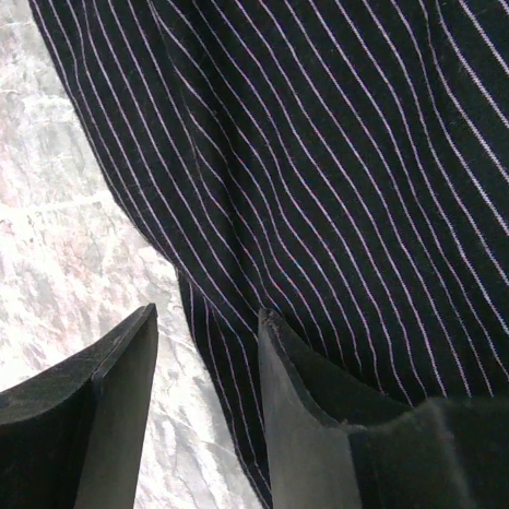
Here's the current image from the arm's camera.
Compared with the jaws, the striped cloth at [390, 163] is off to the right.
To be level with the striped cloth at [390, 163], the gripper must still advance 0.012m.
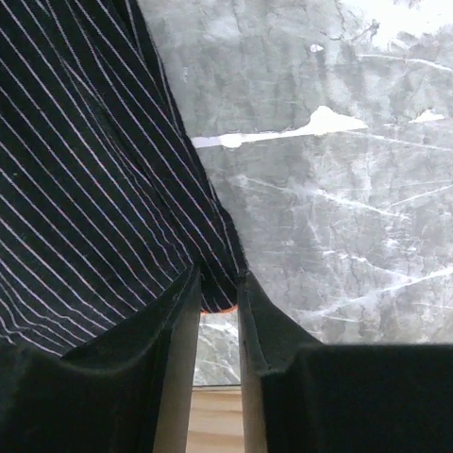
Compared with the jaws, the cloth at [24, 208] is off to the left.
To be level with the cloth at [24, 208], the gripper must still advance 0.023m.
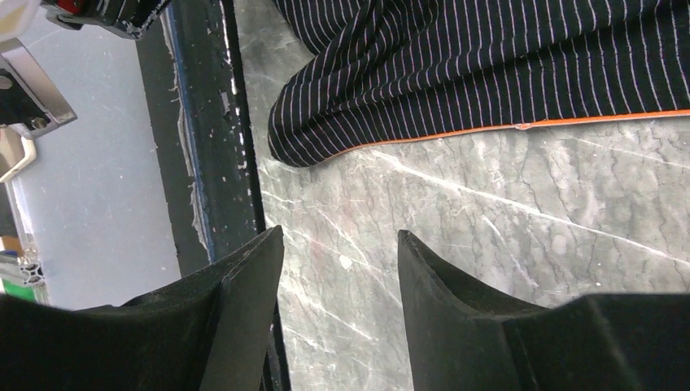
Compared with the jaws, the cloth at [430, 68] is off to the right.
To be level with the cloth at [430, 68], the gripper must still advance 0.079m.
